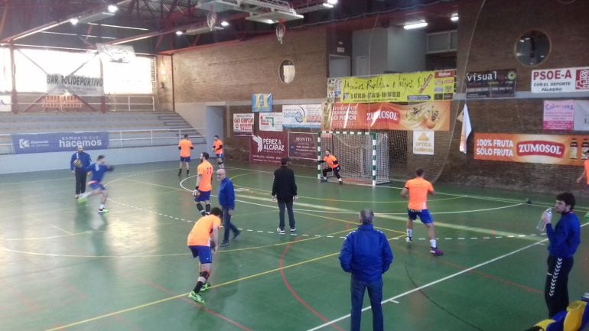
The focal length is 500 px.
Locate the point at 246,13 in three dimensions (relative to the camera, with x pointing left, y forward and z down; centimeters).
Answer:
(231, 2439, -736)

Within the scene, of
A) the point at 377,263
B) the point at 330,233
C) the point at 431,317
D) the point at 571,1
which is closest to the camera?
the point at 377,263

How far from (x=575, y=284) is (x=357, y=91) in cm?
1717

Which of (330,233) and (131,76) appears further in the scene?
(131,76)

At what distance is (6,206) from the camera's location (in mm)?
16906

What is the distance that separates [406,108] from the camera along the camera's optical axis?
2291 centimetres

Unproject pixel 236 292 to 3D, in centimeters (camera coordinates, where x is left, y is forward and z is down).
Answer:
(99, 868, 219)

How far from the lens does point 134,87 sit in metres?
38.2

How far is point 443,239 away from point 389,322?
5.43 m

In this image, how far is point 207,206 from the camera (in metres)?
13.0

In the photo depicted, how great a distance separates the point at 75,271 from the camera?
9891 millimetres

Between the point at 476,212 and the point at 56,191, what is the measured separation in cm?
1584

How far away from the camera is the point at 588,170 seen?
14523 mm

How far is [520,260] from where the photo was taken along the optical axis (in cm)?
1050

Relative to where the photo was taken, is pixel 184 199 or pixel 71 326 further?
pixel 184 199

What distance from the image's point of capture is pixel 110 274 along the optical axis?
9688 millimetres

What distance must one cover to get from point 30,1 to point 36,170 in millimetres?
9721

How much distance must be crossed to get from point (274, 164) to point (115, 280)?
69.4ft

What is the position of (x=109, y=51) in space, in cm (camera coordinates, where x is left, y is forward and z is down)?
(1102, 3009, -680)

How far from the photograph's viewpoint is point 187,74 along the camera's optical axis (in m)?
36.4

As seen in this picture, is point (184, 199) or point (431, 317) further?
point (184, 199)

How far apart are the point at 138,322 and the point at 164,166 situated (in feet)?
75.1

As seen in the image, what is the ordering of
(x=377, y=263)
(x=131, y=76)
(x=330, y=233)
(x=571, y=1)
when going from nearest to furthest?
1. (x=377, y=263)
2. (x=330, y=233)
3. (x=571, y=1)
4. (x=131, y=76)
